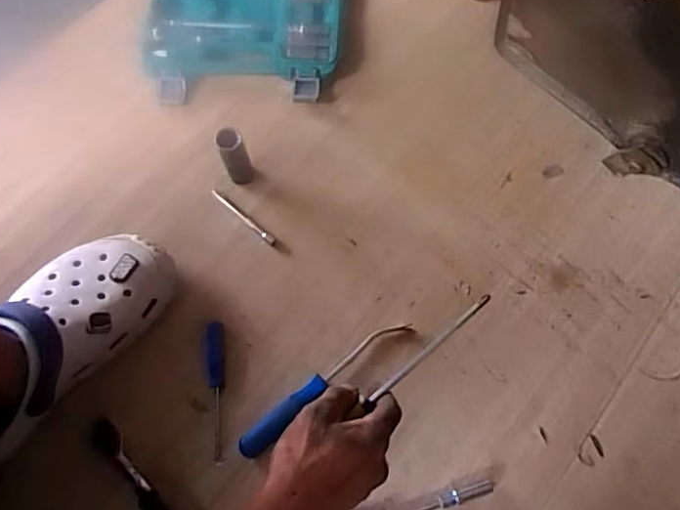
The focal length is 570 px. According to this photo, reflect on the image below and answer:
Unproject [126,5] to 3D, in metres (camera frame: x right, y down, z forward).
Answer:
(-0.278, -0.325, 0.739)

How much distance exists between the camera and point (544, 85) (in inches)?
14.77

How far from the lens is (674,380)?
0.56 m

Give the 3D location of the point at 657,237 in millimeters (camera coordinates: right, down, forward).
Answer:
(340, -18, 607)

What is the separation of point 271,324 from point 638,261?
393 millimetres

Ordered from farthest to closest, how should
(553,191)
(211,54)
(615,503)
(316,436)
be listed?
(211,54)
(553,191)
(615,503)
(316,436)

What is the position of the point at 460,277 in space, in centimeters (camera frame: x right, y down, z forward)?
(12.7, 2.4, 60.4)

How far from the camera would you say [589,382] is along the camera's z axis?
56.0 centimetres

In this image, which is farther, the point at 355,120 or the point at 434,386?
the point at 355,120

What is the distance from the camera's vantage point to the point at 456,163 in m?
0.65

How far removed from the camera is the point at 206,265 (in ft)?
2.04

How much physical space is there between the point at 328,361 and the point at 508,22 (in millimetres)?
356

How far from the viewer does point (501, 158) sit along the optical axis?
2.130ft

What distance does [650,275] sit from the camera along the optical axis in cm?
59.7

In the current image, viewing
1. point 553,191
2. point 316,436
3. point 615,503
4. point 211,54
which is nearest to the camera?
point 316,436

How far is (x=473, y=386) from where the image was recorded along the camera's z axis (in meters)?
0.56

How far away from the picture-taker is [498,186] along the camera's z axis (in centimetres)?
63.8

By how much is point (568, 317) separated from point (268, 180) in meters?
0.35

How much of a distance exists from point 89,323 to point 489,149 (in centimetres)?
45.9

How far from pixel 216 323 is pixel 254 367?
0.06 metres

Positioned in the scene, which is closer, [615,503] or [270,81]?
[615,503]

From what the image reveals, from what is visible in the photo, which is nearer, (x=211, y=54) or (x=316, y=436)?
(x=316, y=436)

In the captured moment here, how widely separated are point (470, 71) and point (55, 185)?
51.2 cm
